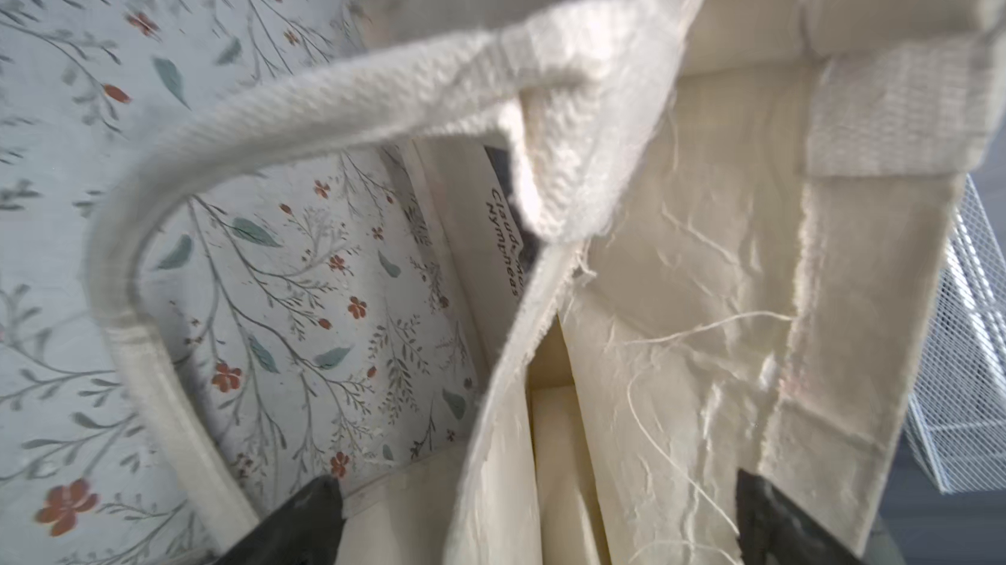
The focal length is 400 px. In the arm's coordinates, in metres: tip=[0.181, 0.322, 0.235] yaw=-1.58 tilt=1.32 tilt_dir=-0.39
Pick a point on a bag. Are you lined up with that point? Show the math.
Bag: pixel (704, 289)
Where the gripper would land, going straight down: (171, 544)
Error right in the image ~ 0.047 m
Error up in the image ~ 0.067 m
Image right, in the arm's axes = (cos(yaw), sin(yaw)) = (cos(-1.58), sin(-1.58)) = (-0.009, -1.000)
Image up, in the arm's axes = (-sin(yaw), cos(yaw)) = (1.000, -0.009)
Move = error right * image right + error up * image up = 0.047 * (-0.009, -1.000) + 0.067 * (1.000, -0.009) = (0.067, -0.048) m
Goal = tip + move = (0.181, 0.322) + (0.067, -0.048) = (0.248, 0.274) m
Length of the move = sqrt(0.067**2 + (-0.048)**2) = 0.082 m
Lined up (within 0.02 m)? 0.082 >= 0.02, so no
